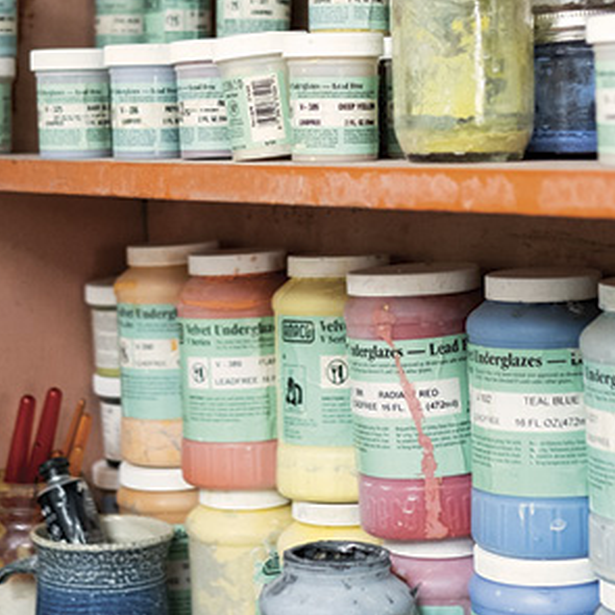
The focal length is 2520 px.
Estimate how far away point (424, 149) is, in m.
1.252
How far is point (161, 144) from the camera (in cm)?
147.0
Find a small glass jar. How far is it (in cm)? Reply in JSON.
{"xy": [461, 48], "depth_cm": 124.6}
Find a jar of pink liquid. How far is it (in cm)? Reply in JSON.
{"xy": [411, 397], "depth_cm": 136.7}
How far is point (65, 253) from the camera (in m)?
1.707
